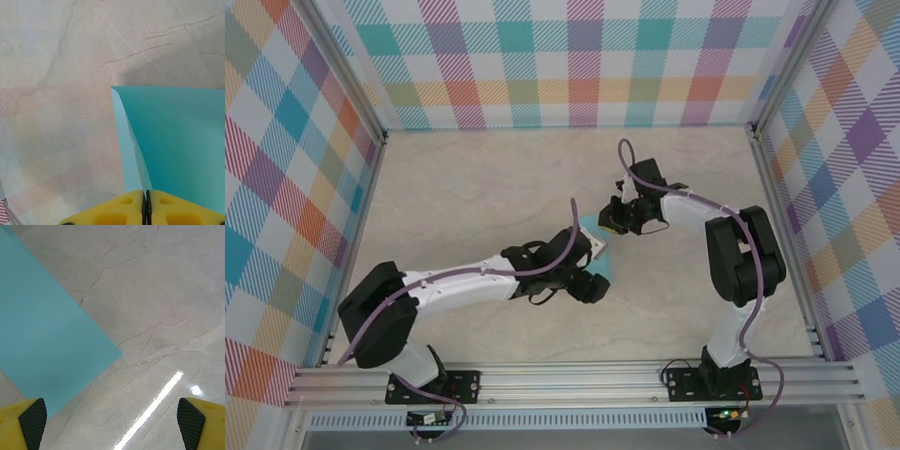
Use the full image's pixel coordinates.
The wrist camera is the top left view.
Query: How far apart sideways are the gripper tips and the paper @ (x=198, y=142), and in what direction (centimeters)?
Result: right: 3.2 cm
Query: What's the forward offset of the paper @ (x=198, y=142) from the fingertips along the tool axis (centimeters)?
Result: 4.0 cm
